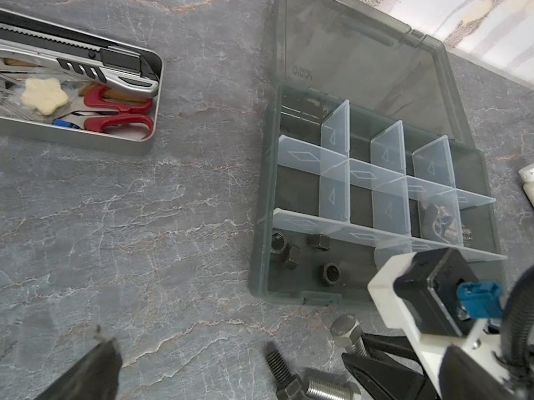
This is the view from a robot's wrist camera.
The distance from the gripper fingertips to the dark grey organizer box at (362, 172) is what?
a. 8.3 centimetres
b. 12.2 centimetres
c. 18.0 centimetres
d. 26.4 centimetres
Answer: d. 26.4 centimetres
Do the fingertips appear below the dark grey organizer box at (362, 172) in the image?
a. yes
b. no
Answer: a. yes
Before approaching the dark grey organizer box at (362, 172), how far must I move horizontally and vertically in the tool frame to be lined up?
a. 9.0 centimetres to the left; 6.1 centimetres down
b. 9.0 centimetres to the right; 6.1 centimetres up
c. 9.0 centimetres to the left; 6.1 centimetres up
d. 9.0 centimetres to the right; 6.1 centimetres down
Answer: d. 9.0 centimetres to the right; 6.1 centimetres down
